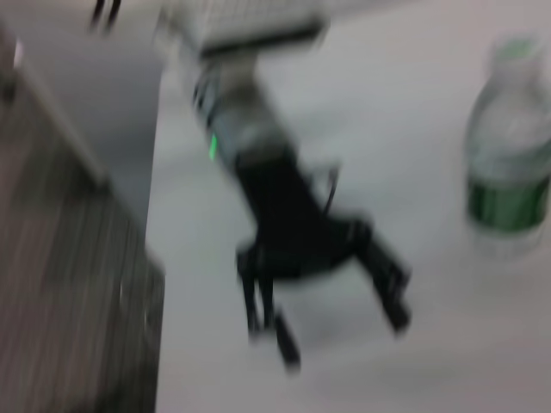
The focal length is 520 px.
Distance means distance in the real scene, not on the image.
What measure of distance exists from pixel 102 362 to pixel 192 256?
1.077m

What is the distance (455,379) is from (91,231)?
1681 millimetres

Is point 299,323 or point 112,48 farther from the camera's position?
point 112,48

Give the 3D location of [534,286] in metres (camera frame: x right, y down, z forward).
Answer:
(0.189, 0.059, 0.395)

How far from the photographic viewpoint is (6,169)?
2.243 metres

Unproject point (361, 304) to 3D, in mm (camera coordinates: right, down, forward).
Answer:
(64, 77, 418)

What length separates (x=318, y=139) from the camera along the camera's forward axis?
1.955ft

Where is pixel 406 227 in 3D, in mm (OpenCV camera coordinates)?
(112, 18, 467)

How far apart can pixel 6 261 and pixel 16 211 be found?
0.917ft

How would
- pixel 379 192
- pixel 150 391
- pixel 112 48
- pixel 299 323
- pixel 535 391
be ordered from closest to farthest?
pixel 535 391
pixel 299 323
pixel 379 192
pixel 112 48
pixel 150 391

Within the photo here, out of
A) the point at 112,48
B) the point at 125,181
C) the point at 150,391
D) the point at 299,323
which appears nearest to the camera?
the point at 299,323

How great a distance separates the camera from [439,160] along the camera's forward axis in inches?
20.56

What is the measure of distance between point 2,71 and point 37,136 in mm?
326

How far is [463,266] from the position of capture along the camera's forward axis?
42.3 cm

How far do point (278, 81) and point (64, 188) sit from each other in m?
1.611

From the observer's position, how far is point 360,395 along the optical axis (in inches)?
14.35

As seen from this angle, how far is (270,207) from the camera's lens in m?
0.346

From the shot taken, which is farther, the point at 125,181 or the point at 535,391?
the point at 125,181

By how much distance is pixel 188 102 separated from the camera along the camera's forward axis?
0.728 metres

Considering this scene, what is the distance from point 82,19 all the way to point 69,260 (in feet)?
3.879

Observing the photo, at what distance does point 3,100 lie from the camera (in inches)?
95.24

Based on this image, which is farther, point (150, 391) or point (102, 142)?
point (150, 391)

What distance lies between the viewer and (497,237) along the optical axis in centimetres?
40.3
